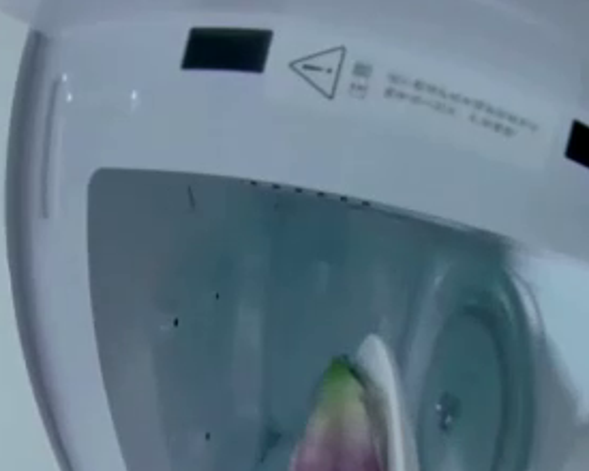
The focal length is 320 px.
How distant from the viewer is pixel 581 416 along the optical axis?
0.083m

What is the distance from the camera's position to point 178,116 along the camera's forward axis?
9.3cm

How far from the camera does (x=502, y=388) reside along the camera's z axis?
144 mm

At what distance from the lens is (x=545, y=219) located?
0.081m

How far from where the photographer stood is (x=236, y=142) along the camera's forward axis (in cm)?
9.3

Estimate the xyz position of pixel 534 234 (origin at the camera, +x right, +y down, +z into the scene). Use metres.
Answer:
(0.070, -0.005, 0.082)

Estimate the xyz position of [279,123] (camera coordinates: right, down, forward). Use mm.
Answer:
(-5, -29, 91)

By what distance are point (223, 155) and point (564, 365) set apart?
6.09 inches

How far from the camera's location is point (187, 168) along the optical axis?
95 millimetres

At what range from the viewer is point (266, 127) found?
0.301 feet

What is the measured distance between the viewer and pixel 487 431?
0.148 m

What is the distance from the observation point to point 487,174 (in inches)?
3.30

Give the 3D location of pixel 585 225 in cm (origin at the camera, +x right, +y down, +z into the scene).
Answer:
(8.9, -1.1, 7.8)

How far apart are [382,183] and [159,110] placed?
63 mm
